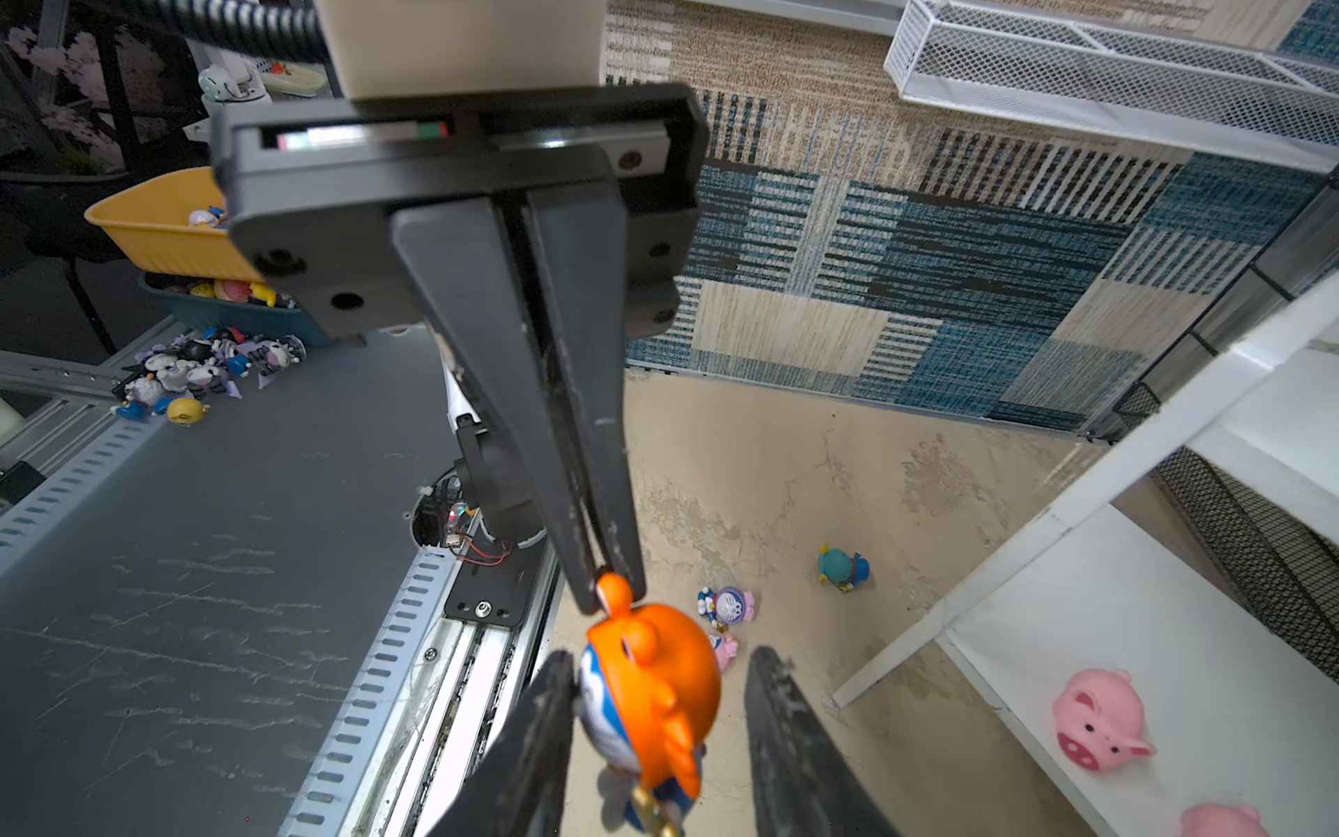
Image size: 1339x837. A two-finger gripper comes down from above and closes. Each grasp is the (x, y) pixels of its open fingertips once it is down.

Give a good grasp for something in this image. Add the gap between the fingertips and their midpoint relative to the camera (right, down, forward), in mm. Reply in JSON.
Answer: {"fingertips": [[833, 543], [847, 605]], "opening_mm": 62, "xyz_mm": [178, 151, 472]}

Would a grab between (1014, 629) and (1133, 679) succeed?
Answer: No

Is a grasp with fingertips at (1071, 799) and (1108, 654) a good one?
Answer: Yes

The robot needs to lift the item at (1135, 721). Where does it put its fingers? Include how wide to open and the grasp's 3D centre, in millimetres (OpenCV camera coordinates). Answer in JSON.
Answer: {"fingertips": [[1080, 652], [1088, 794]], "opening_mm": 71, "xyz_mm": [222, 150, 247]}

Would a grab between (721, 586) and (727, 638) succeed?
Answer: Yes

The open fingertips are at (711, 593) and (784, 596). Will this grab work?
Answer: No

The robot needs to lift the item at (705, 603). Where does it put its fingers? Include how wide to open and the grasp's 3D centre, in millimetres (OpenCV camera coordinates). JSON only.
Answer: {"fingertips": [[715, 640], [739, 583]], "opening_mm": 58, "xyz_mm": [60, 172, 436]}

